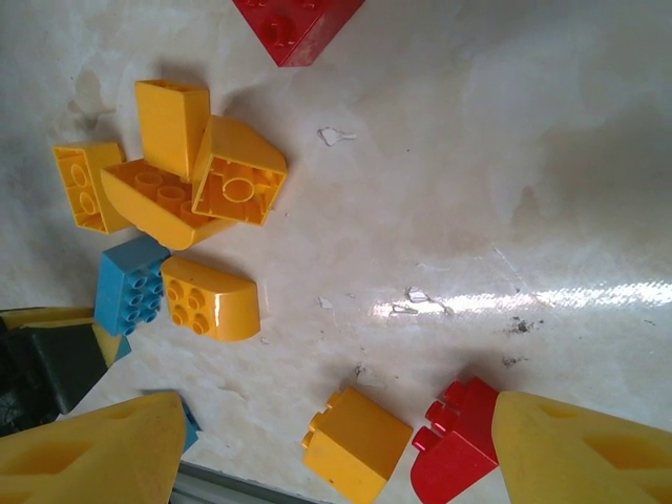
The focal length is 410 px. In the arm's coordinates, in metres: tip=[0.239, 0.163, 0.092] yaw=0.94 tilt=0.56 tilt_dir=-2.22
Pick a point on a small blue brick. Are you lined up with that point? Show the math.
Small blue brick: pixel (129, 294)
Spot straight below the gripper: (452, 269)
Gap right in the picture ≈ -0.173 m
Gap up in the picture ≈ -0.050 m
Picture right, in the arm's axes = (cos(yaw), sin(yaw)) = (cos(0.94), sin(0.94)) = (0.590, 0.808)
Picture up, in the arm's axes = (-sin(yaw), cos(yaw)) = (-0.808, 0.590)
Move = gap right * picture right + gap up * picture up = -0.173 * (0.590, 0.808) + (-0.050) * (-0.808, 0.590) = (-0.062, -0.169) m
New position = tip + move = (0.239, 0.163) + (-0.062, -0.169) = (0.177, -0.006) m
Distance to move = sqrt((-0.062)^2 + (-0.169)^2) = 0.180 m
Lined up (within 0.02 m)? 0.180 >= 0.02, so no
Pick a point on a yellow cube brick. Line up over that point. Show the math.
Yellow cube brick: pixel (173, 110)
Spot straight below the gripper: (452, 269)
Gap right in the picture ≈ -0.123 m
Gap up in the picture ≈ 0.053 m
Picture right, in the arm's axes = (cos(yaw), sin(yaw)) = (cos(0.94), sin(0.94)) = (0.590, 0.808)
Picture up, in the arm's axes = (-sin(yaw), cos(yaw)) = (-0.808, 0.590)
Move = gap right * picture right + gap up * picture up = -0.123 * (0.590, 0.808) + 0.053 * (-0.808, 0.590) = (-0.115, -0.068) m
New position = tip + move = (0.239, 0.163) + (-0.115, -0.068) = (0.124, 0.095) m
Distance to move = sqrt((-0.115)^2 + (-0.068)^2) = 0.134 m
Lined up before moving (within 0.02 m)? 0.134 >= 0.02, so no
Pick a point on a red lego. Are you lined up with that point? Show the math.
Red lego: pixel (295, 30)
Spot straight below the gripper: (452, 269)
Gap right in the picture ≈ -0.054 m
Gap up in the picture ≈ 0.081 m
Picture right, in the arm's axes = (cos(yaw), sin(yaw)) = (cos(0.94), sin(0.94)) = (0.590, 0.808)
Picture up, in the arm's axes = (-sin(yaw), cos(yaw)) = (-0.808, 0.590)
Move = gap right * picture right + gap up * picture up = -0.054 * (0.590, 0.808) + 0.081 * (-0.808, 0.590) = (-0.097, 0.004) m
New position = tip + move = (0.239, 0.163) + (-0.097, 0.004) = (0.142, 0.167) m
Distance to move = sqrt((-0.097)^2 + 0.004^2) = 0.097 m
Lined up (within 0.02 m)? 0.097 >= 0.02, so no
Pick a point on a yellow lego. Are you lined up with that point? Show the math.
Yellow lego: pixel (355, 441)
Spot straight below the gripper: (452, 269)
Gap right in the picture ≈ -0.027 m
Gap up in the picture ≈ -0.084 m
Picture right, in the arm's axes = (cos(yaw), sin(yaw)) = (cos(0.94), sin(0.94)) = (0.590, 0.808)
Picture up, in the arm's axes = (-sin(yaw), cos(yaw)) = (-0.808, 0.590)
Move = gap right * picture right + gap up * picture up = -0.027 * (0.590, 0.808) + (-0.084) * (-0.808, 0.590) = (0.052, -0.071) m
New position = tip + move = (0.239, 0.163) + (0.052, -0.071) = (0.291, 0.092) m
Distance to move = sqrt(0.052^2 + (-0.071)^2) = 0.088 m
Lined up (within 0.02 m)? 0.088 >= 0.02, so no
